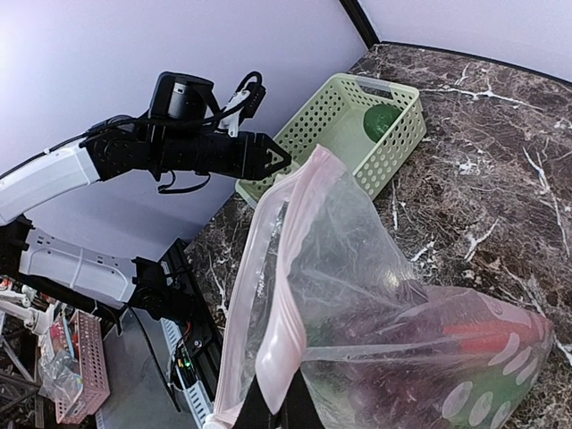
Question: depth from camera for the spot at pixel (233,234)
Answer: 61.5 centimetres

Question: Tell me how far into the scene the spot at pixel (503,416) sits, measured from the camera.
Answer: 20.4 centimetres

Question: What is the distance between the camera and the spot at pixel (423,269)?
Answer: 35.5 centimetres

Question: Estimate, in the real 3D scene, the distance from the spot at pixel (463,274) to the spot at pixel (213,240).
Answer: 48.9 centimetres

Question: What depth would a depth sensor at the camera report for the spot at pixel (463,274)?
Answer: 31.8 centimetres

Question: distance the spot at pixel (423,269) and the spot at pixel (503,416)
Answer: 20.8 centimetres

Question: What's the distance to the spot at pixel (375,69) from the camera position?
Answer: 61.2 centimetres

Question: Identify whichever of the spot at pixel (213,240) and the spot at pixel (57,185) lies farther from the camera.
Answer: the spot at pixel (213,240)

